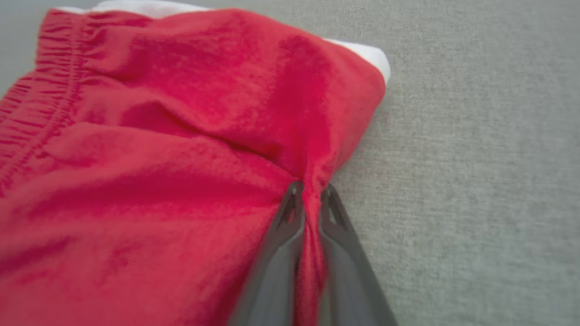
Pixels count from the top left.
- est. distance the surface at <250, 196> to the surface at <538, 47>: 6.8 inches
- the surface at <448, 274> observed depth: 3.3 inches
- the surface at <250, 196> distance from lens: 4.0 inches
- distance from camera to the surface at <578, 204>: 3.5 inches
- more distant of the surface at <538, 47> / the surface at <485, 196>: the surface at <538, 47>
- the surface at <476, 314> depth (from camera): 3.0 inches
